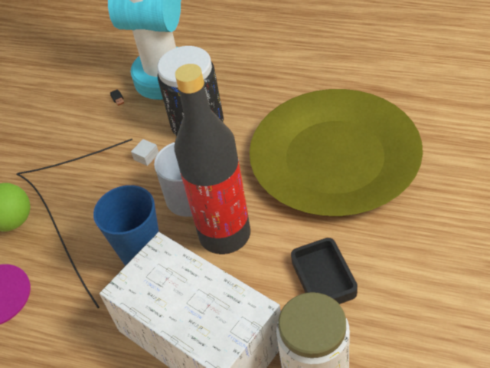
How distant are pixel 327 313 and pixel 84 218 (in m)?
0.442

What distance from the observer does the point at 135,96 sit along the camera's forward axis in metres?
1.196

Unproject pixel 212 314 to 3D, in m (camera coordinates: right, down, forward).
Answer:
(-0.038, 0.151, 0.793)

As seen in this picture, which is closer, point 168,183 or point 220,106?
point 168,183

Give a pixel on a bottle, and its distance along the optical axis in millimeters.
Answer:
(210, 169), 824 millimeters

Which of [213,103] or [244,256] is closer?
[244,256]

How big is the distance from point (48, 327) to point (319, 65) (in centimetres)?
62.3

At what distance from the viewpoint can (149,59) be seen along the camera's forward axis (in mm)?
1142

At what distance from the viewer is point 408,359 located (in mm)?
833

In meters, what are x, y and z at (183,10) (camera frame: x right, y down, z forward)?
(-0.120, -0.339, 1.342)

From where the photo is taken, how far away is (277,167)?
104.3 cm

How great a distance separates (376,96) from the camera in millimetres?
1098

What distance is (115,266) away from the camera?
97.0 centimetres

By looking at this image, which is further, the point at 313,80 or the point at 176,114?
the point at 313,80

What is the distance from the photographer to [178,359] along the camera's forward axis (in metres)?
0.805

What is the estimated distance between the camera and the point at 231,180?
85.9 centimetres

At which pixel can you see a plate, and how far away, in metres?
(336, 152), 1.056 metres

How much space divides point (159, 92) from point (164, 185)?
25.1cm

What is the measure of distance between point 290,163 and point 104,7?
579mm
